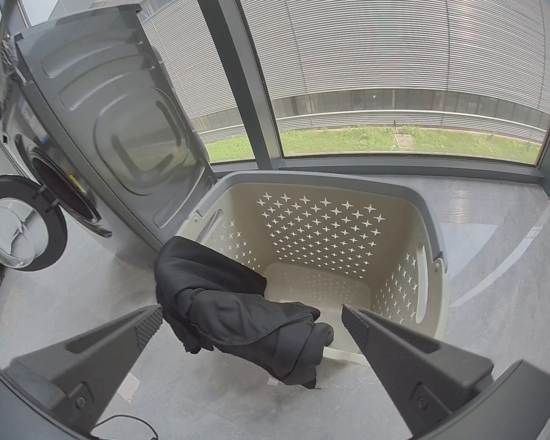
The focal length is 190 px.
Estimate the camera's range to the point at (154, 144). 0.42 metres.
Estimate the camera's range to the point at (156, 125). 0.42 metres.
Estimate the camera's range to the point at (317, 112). 0.68 metres.
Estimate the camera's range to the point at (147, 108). 0.38 metres.
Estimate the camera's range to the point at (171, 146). 0.48 metres.
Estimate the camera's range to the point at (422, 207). 0.24 metres.
